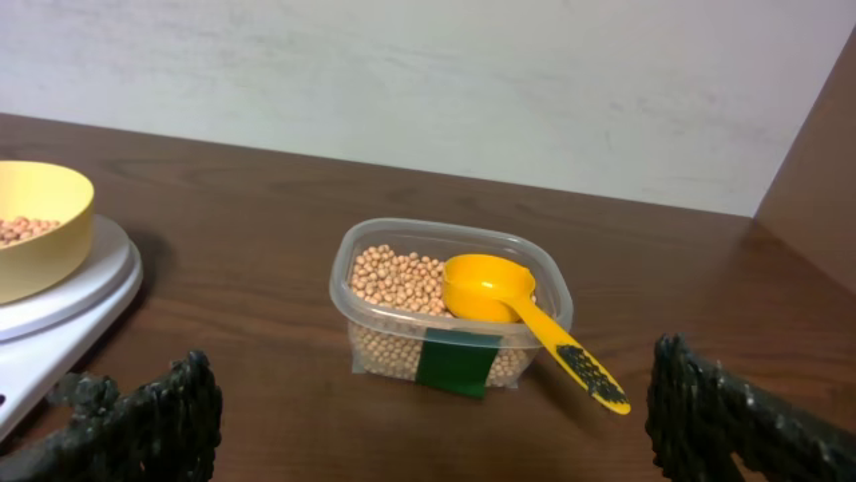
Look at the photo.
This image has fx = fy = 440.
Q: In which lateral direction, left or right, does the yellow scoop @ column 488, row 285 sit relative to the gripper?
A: right
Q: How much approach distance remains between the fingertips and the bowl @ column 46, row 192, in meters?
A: around 0.220 m
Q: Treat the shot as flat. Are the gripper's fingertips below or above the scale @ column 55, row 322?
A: below
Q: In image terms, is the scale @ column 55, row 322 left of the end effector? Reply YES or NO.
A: YES
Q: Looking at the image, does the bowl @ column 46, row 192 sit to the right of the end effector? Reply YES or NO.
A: NO
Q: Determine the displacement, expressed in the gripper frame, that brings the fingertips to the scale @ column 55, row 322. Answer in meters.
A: left 0.225 m, then down 0.084 m, then forward 0.144 m
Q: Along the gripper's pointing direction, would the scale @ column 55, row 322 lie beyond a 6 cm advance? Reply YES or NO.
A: YES
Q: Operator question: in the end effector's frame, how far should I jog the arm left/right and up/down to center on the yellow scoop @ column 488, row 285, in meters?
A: right 0.045 m, then down 0.088 m
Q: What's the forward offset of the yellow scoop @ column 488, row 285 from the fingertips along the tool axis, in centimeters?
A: around 19.7 cm
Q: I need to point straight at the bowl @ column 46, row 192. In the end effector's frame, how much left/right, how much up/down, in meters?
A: left 0.272 m, then down 0.026 m
